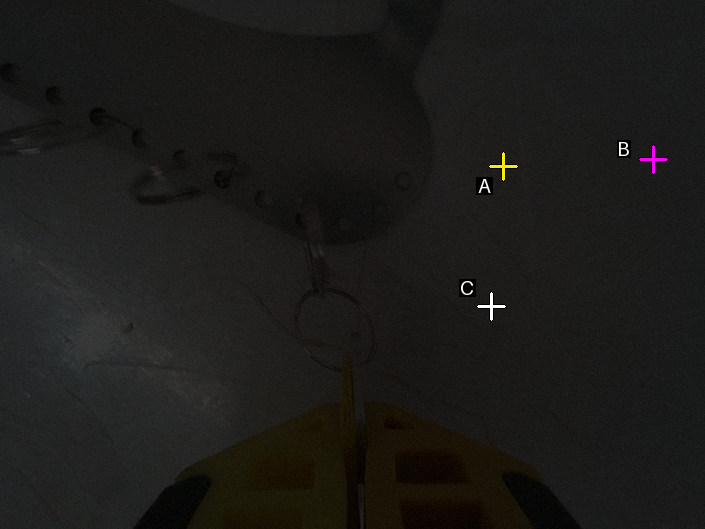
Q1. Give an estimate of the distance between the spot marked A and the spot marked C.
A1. about 3.4 centimetres

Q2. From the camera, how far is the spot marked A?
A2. about 10.1 centimetres

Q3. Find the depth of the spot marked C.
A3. about 10.6 centimetres

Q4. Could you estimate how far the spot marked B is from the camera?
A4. about 10.2 centimetres

